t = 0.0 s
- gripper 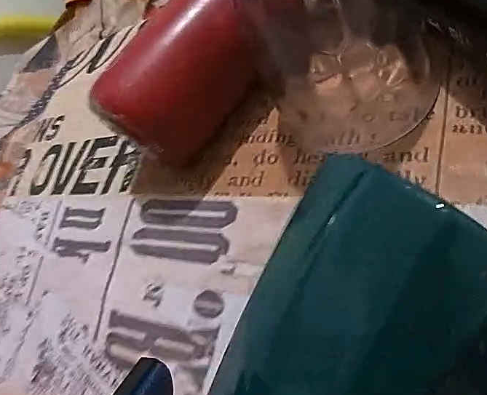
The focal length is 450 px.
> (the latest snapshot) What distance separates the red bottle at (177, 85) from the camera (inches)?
7 in
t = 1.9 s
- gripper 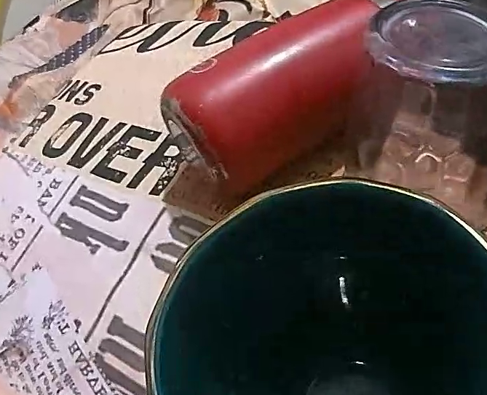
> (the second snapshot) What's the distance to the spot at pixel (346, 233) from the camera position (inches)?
4 in
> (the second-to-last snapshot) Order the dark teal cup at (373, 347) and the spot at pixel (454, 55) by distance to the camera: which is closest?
The dark teal cup at (373, 347)
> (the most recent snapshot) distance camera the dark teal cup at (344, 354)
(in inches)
5 in
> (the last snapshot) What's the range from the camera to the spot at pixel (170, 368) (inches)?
3 in
